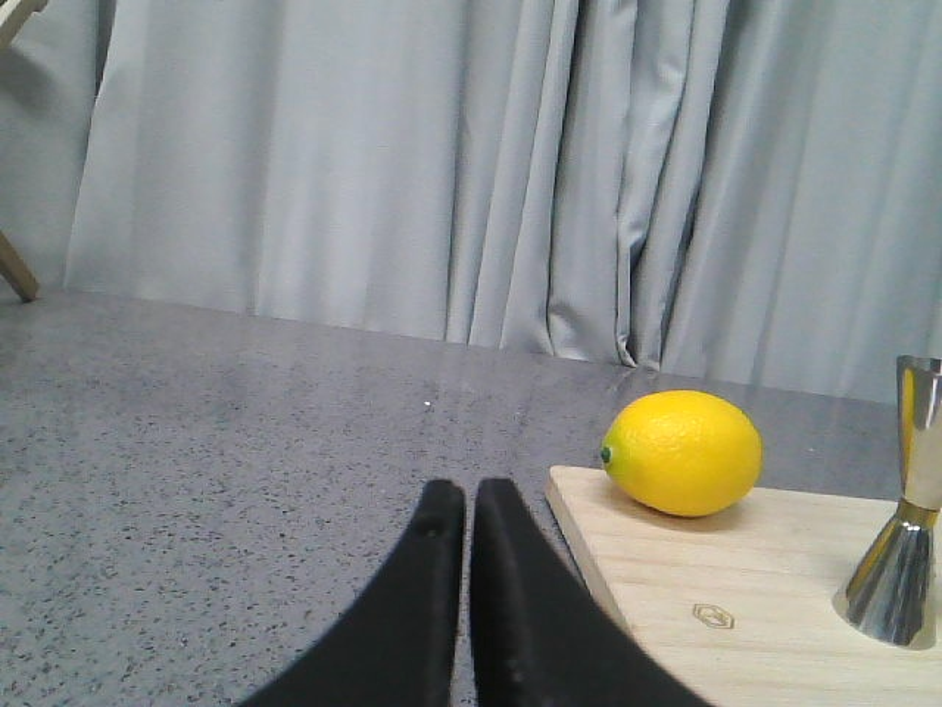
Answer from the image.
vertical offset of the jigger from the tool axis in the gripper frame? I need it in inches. Down by 5.7 in.
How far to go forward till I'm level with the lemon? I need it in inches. 8.6 in.
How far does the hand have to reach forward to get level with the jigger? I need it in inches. 5.8 in.
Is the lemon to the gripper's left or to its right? Right.
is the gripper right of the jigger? No.
